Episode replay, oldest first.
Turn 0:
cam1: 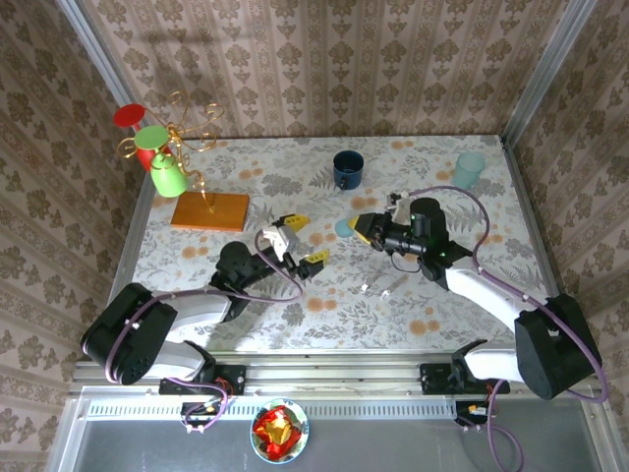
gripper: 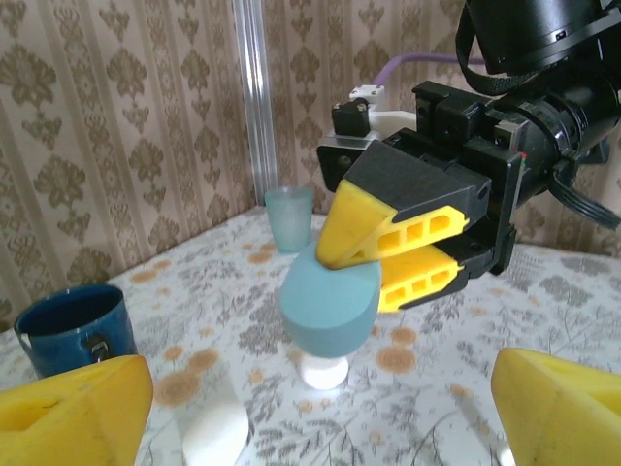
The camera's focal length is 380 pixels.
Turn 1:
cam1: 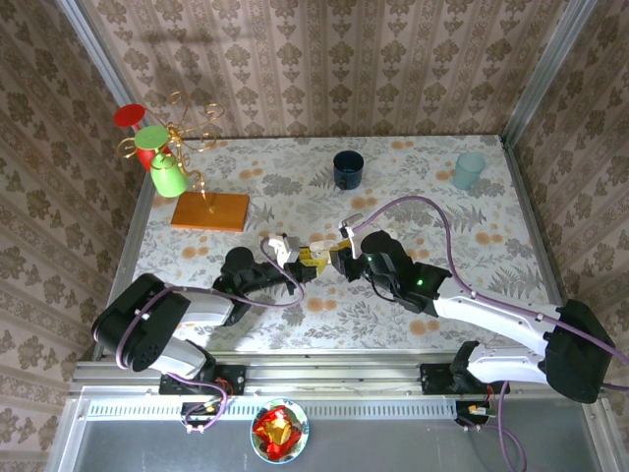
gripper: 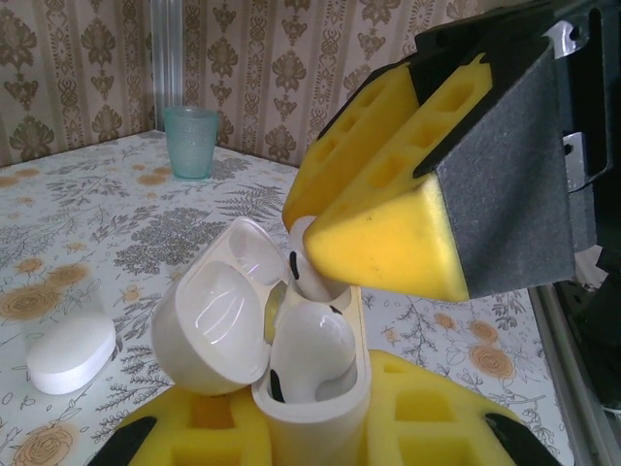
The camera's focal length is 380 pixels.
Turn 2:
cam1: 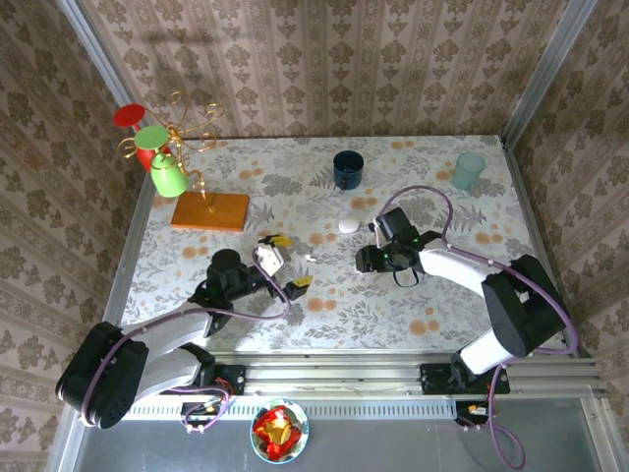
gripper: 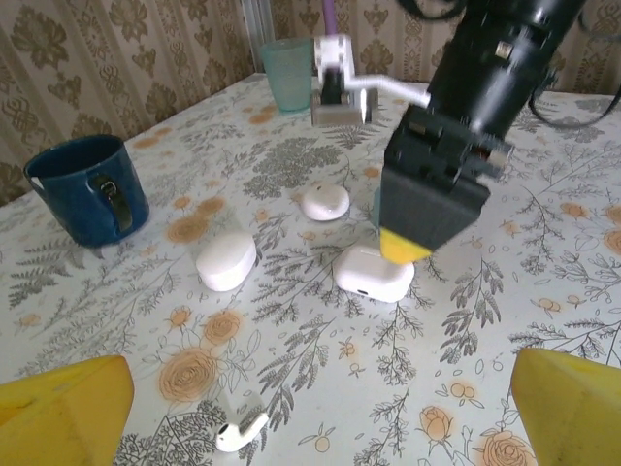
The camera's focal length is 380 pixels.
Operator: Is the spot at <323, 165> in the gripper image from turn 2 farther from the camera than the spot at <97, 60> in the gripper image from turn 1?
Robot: Nope
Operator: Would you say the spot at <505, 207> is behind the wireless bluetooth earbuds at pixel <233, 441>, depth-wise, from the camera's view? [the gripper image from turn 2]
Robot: Yep
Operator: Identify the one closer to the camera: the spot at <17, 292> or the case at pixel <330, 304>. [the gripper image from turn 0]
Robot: The case at pixel <330, 304>
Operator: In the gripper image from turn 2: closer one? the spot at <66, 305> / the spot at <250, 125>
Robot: The spot at <66, 305>
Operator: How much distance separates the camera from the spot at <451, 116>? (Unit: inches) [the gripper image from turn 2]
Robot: 8.5 inches
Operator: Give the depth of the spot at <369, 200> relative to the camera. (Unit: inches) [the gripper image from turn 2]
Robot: 15.6 inches
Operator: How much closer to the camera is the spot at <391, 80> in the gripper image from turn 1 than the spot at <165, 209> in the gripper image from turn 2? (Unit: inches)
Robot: 11.9 inches
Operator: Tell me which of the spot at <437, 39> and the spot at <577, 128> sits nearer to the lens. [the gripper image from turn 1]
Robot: The spot at <577, 128>
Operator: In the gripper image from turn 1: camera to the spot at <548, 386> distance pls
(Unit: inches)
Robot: 12.6 inches
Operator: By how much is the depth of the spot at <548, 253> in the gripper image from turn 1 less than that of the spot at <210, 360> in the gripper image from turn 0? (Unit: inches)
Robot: 12.1 inches
